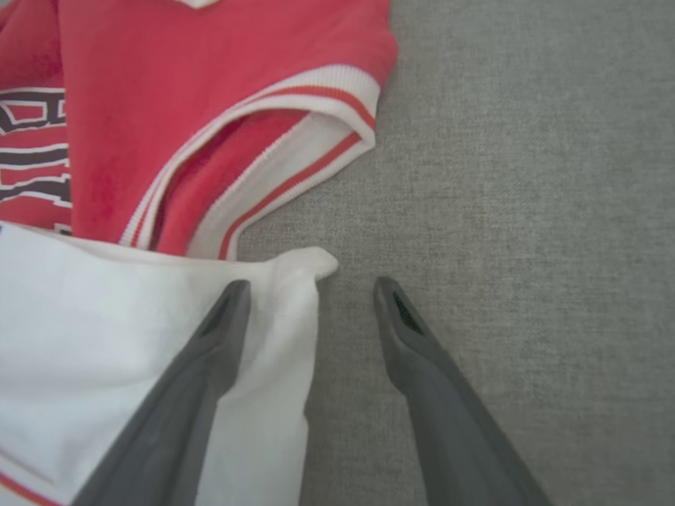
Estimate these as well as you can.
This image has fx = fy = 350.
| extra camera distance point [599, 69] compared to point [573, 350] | 0.9 in. |
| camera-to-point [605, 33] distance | 4.8 in. |
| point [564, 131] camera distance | 4.4 in. |
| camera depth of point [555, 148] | 4.3 in. |
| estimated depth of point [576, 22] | 4.8 in. |
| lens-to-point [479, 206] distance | 4.2 in. |
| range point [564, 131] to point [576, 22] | 1.8 in. |
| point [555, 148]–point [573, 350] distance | 2.4 in. |
